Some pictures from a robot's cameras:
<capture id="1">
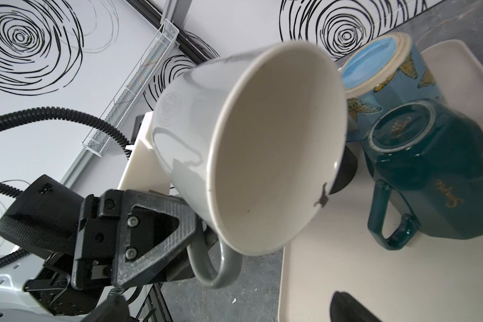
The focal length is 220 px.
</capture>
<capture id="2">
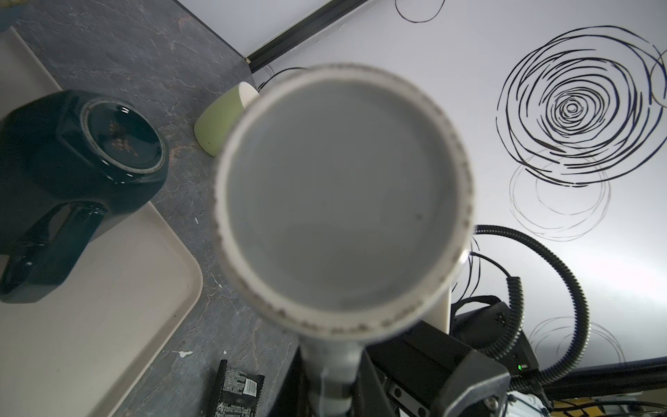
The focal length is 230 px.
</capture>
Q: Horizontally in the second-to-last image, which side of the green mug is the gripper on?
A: left
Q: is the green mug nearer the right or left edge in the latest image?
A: left
